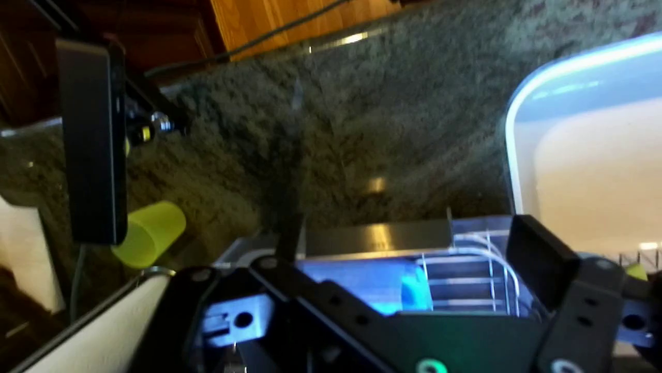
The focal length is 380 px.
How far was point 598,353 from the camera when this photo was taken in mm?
72

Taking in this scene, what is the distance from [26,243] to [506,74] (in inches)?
32.92

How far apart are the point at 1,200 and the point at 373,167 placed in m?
0.682

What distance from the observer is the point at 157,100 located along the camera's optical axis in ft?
1.277

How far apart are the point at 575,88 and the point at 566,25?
66 mm

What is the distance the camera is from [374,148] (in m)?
0.469

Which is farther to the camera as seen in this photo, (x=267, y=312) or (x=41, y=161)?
(x=41, y=161)

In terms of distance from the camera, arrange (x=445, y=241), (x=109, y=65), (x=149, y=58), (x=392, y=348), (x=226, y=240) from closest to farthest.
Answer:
1. (x=392, y=348)
2. (x=109, y=65)
3. (x=445, y=241)
4. (x=226, y=240)
5. (x=149, y=58)

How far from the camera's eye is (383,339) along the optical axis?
7.6cm

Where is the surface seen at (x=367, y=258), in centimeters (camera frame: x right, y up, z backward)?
(3.5, -7.4, -39.7)

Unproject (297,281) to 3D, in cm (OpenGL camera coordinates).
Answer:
(-1.0, -2.6, -10.4)

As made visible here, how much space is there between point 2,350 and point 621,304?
3.391 ft

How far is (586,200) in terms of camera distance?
1.447 feet

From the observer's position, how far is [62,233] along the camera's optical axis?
68.9 centimetres

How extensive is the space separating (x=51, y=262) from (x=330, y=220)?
0.566 m

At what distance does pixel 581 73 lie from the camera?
15.59 inches

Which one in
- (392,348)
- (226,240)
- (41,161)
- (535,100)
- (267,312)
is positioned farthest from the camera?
(41,161)

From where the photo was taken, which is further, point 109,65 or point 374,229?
point 374,229

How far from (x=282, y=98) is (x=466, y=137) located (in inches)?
8.97

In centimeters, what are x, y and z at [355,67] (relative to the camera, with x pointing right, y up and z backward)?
(2.4, 14.0, -43.9)

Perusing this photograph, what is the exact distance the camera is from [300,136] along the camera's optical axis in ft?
1.609

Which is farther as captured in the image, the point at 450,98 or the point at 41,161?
the point at 41,161

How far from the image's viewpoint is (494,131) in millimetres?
427
